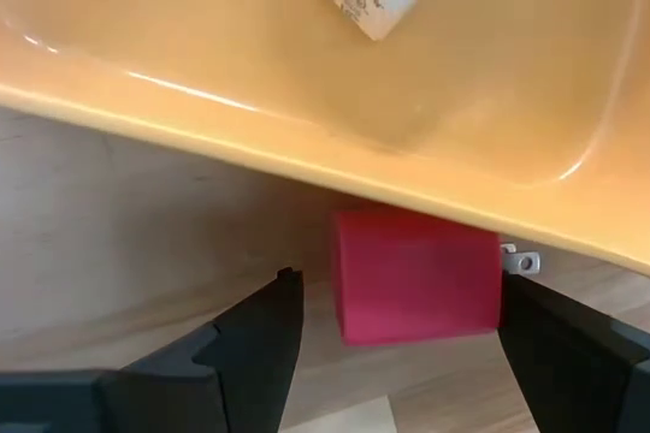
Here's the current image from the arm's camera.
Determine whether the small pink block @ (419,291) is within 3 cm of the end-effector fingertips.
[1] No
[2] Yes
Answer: 2
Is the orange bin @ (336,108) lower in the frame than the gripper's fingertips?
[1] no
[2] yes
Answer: 1
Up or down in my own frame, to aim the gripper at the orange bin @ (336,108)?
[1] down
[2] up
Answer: 2
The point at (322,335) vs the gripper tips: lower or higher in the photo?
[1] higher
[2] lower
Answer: 2
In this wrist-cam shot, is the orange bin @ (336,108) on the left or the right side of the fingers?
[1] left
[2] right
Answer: 1
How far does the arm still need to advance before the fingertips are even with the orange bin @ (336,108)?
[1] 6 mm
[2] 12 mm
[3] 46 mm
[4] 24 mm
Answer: 4
